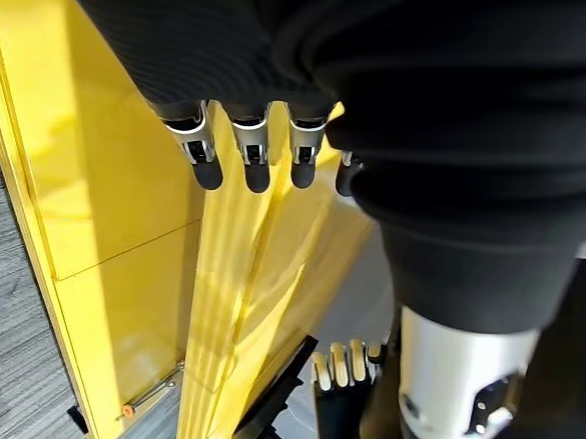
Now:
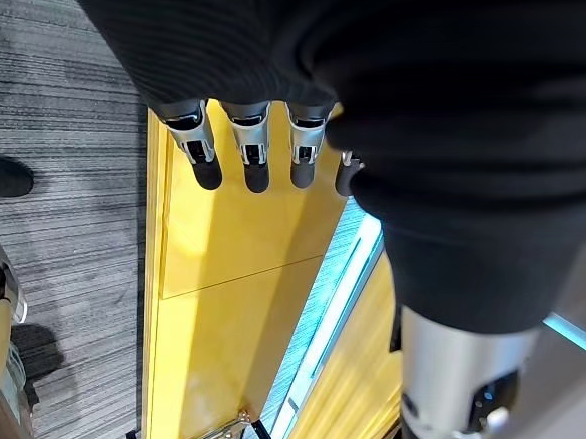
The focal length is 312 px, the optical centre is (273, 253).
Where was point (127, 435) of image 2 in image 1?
[68, 411]
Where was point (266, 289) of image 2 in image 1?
[173, 250]
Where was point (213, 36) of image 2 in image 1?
on the gripper
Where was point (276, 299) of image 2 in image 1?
[186, 256]
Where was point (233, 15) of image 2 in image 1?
on the gripper
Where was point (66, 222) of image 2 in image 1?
out of view
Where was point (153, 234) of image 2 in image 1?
[25, 220]
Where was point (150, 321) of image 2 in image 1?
[52, 305]
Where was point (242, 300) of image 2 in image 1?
[150, 265]
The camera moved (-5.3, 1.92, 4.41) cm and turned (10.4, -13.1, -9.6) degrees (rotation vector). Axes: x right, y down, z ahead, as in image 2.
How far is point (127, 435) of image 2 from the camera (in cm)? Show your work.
In image 1: (68, 411)
Lens distortion: small
With the camera's turn undone = (68, 411) rotated by (-10.4, 13.1, 9.6) degrees = (118, 432)
Parallax in x = 118 - 127 = -9 px, too small to triangulate
Estimated depth ≈ 102.5 cm
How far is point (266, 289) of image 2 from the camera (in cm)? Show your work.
In image 1: (173, 250)
Lens distortion: small
With the camera's turn undone = (173, 250) rotated by (-10.4, 13.1, 9.6) degrees = (244, 296)
Parallax in x = 244 - 266 = -22 px
Pixels from centre = 244 - 273 = -29 px
Depth = (focal length * move right - pixels from centre * move ahead) / parallax = (312 * (-5.3) - (-29) * 4.41) / (-22) = (-1653.6 - (-127.89)) / (-22) = -1525.71 / (-22) = 69.4 cm
